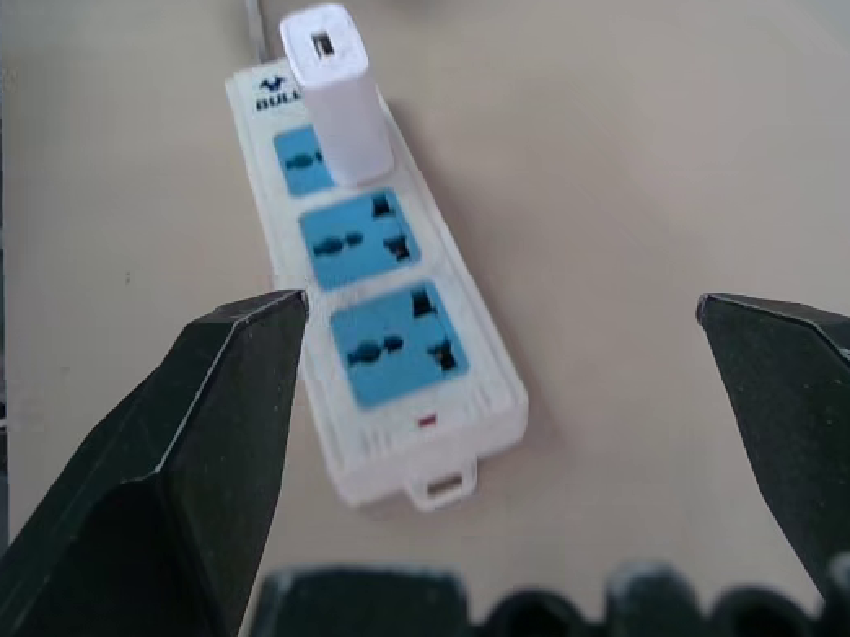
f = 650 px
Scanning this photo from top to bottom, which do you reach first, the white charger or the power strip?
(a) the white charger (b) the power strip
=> a
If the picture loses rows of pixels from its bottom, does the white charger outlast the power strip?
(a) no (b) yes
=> b
